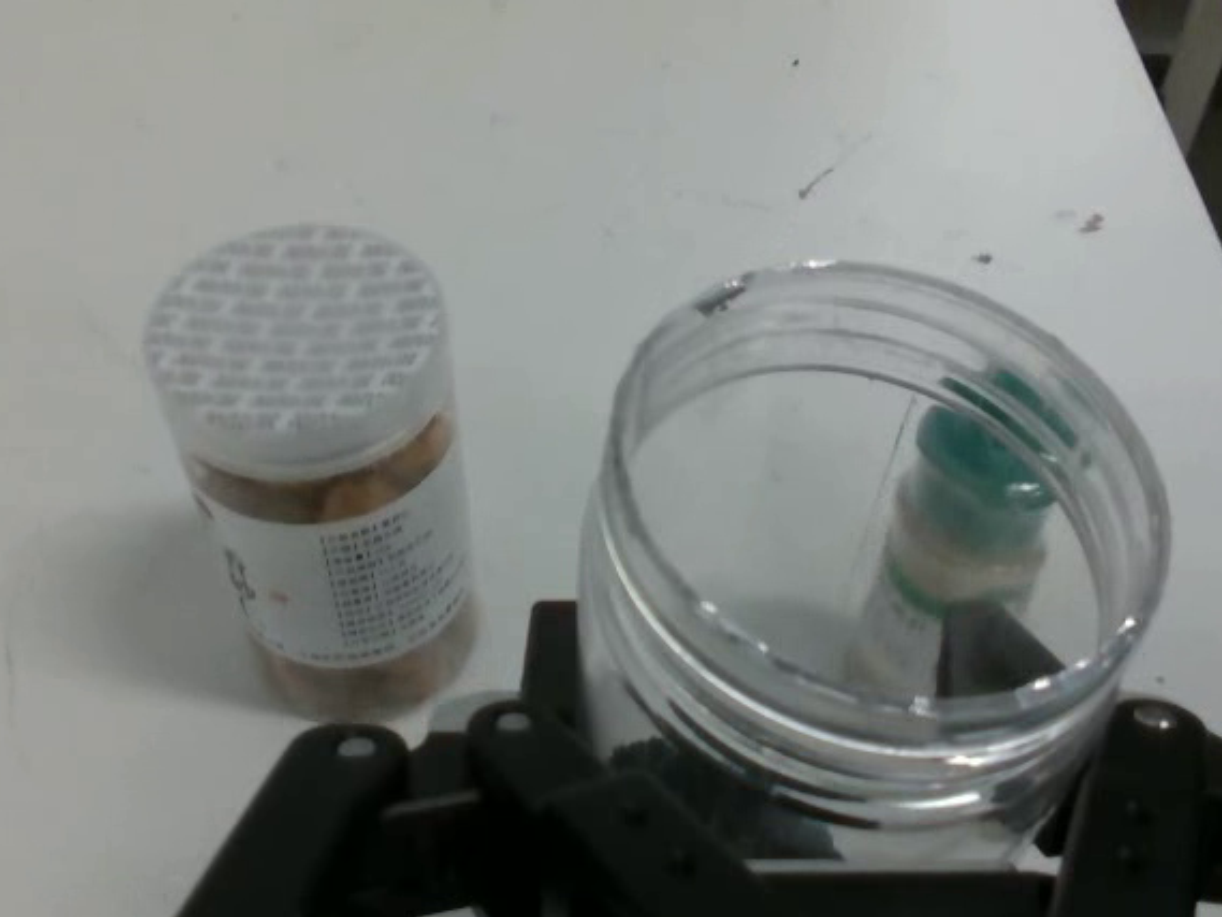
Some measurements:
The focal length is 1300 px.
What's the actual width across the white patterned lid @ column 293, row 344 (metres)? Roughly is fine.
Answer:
Close to 0.06 m.
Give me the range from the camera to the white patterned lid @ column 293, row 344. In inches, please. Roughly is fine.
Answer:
Somewhere near 11 in.
